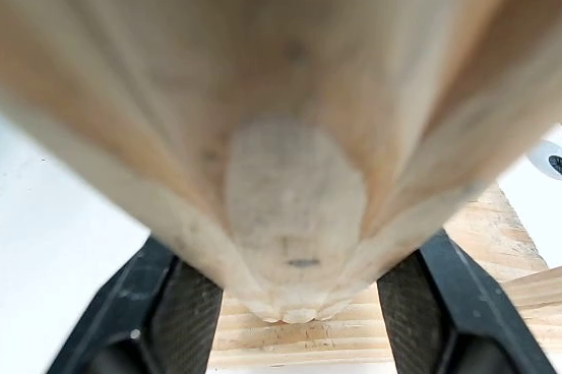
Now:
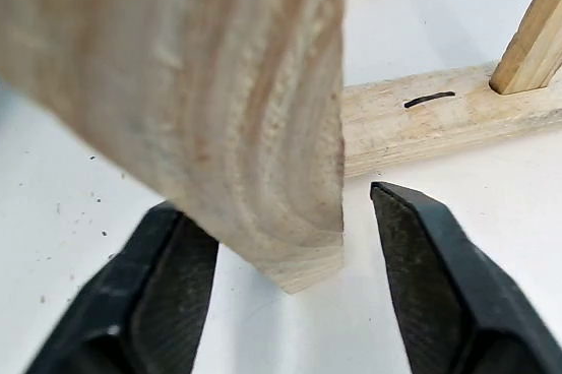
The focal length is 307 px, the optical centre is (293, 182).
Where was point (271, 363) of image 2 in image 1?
out of view
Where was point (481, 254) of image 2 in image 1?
on the gripper
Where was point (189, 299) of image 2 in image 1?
on the gripper
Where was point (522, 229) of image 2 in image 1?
out of view
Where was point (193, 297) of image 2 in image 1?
on the gripper
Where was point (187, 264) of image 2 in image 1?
on the gripper
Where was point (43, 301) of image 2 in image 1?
out of view
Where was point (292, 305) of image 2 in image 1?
out of view
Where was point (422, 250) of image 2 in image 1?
on the gripper
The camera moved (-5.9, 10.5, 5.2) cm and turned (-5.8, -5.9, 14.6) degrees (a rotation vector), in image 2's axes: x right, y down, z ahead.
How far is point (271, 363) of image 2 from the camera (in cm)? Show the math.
Match in image 1: out of view, so can't triangulate
Estimated depth: about 10.8 cm
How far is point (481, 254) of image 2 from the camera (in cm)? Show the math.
Match in image 1: it moves with the camera, so can't triangulate
Estimated depth: about 6.0 cm
